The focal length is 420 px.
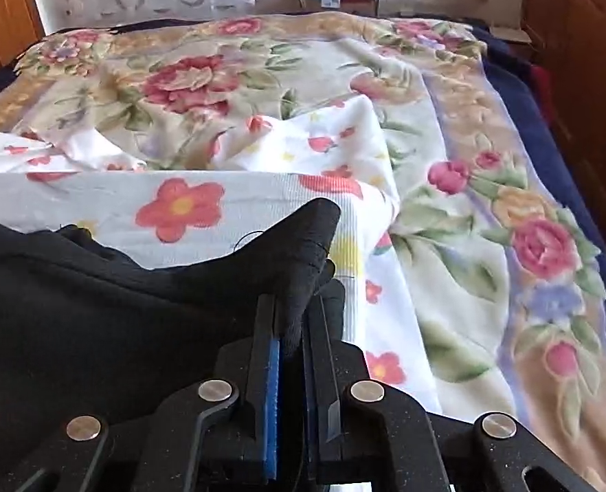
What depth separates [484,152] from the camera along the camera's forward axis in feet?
2.39

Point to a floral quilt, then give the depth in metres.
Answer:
[224,79], 0.948 metres

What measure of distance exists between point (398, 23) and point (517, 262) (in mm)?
881

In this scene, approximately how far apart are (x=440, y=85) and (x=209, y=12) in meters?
1.31

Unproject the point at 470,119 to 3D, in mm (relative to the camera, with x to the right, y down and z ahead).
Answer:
(343, -251, 799)

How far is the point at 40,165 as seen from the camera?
63.6 cm

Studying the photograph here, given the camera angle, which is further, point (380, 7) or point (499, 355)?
point (380, 7)

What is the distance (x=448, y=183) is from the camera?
680 millimetres

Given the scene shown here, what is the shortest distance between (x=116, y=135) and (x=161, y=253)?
0.66 meters

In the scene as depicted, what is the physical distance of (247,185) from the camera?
0.32 m

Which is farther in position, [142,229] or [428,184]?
[428,184]

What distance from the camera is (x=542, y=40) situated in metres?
1.37

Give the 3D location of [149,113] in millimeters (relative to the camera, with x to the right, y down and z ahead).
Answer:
(-339, -288, 870)

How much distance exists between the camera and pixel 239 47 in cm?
105.6

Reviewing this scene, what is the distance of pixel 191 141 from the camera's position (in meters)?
0.79

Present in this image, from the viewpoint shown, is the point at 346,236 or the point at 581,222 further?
the point at 581,222

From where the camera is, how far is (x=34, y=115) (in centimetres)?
87.7

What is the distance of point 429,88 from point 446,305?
57.6 centimetres
